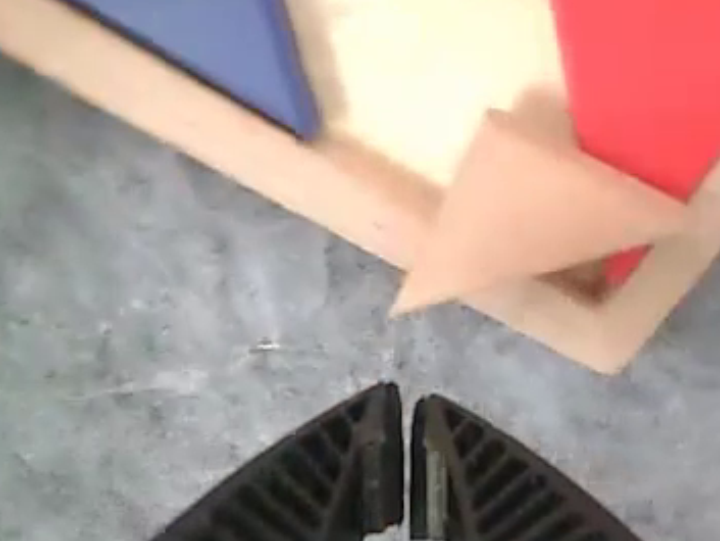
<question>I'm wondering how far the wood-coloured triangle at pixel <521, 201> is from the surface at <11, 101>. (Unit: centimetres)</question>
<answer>8.3</answer>
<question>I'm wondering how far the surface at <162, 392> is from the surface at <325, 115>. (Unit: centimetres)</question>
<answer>6.4</answer>
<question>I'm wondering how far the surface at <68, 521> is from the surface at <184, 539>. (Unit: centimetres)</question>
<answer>10.6</answer>
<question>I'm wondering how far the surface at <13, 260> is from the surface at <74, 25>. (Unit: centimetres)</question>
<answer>4.9</answer>
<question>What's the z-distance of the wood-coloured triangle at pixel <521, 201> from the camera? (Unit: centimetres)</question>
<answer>13.7</answer>
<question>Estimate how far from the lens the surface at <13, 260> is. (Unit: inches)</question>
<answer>6.6</answer>
